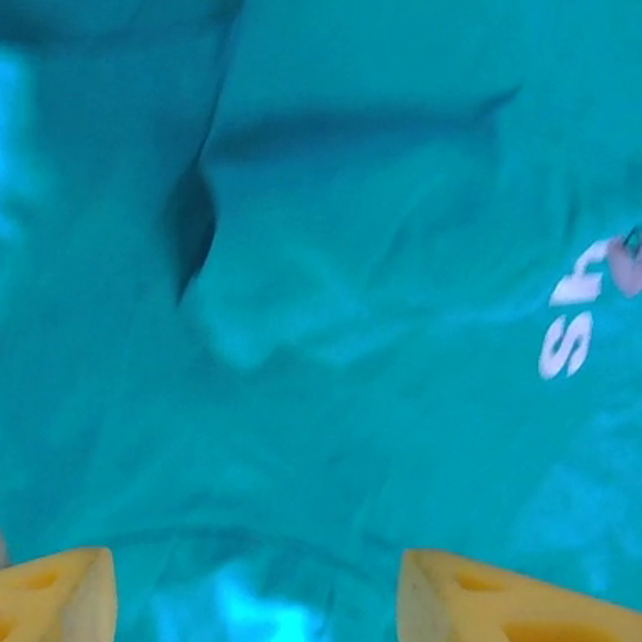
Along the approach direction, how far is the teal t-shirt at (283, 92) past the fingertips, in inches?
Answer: 4.7 inches forward.
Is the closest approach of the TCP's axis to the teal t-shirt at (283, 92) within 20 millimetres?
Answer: no
